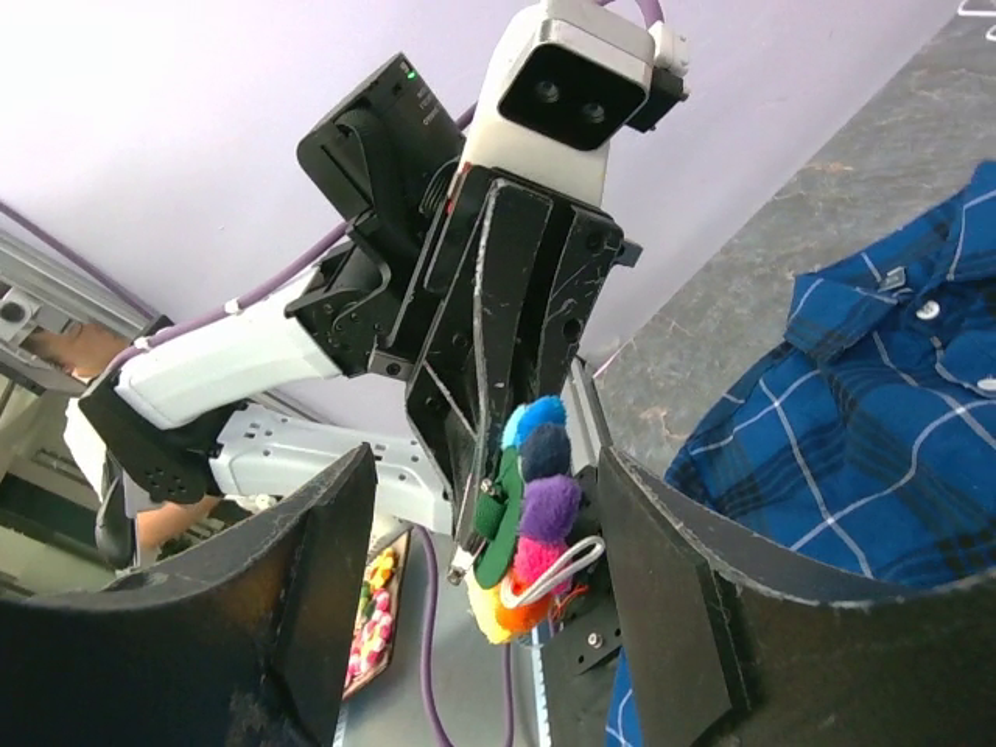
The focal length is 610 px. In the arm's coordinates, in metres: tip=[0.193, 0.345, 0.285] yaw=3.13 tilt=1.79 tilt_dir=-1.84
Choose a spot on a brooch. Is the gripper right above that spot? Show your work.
Brooch: pixel (529, 522)
Where the gripper would land: (545, 499)
Offset right in the picture ≈ -0.007 m
Offset up in the picture ≈ -0.002 m
Picture right, in the arm's axes = (cos(yaw), sin(yaw)) = (cos(3.13), sin(3.13)) = (-1.000, 0.012)
Picture up, in the arm's axes = (-sin(yaw), cos(yaw)) = (-0.012, -1.000)
Move = offset right * picture right + offset up * picture up = -0.007 * (-1.000, 0.012) + (-0.002) * (-0.012, -1.000) = (0.007, 0.002) m
Target = tip + move = (0.193, 0.345) + (0.007, 0.002) = (0.200, 0.347) m
Length of the move = sqrt(0.007^2 + 0.002^2) = 0.007 m
Lined up (within 0.02 m)? 0.007 < 0.02, so yes
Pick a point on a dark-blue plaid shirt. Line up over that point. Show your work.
Dark-blue plaid shirt: pixel (873, 438)
Where the gripper would land: (545, 499)
Offset right in the picture ≈ 0.057 m
Offset up in the picture ≈ 0.163 m
Picture right, in the arm's axes = (cos(yaw), sin(yaw)) = (cos(3.13), sin(3.13)) = (-1.000, 0.012)
Picture up, in the arm's axes = (-sin(yaw), cos(yaw)) = (-0.012, -1.000)
Move = offset right * picture right + offset up * picture up = 0.057 * (-1.000, 0.012) + 0.163 * (-0.012, -1.000) = (-0.059, -0.162) m
Target = tip + move = (0.193, 0.345) + (-0.059, -0.162) = (0.134, 0.183) m
Length of the move = sqrt((-0.059)^2 + (-0.162)^2) = 0.172 m
Lined up before moving (within 0.02 m)? 0.172 >= 0.02, so no
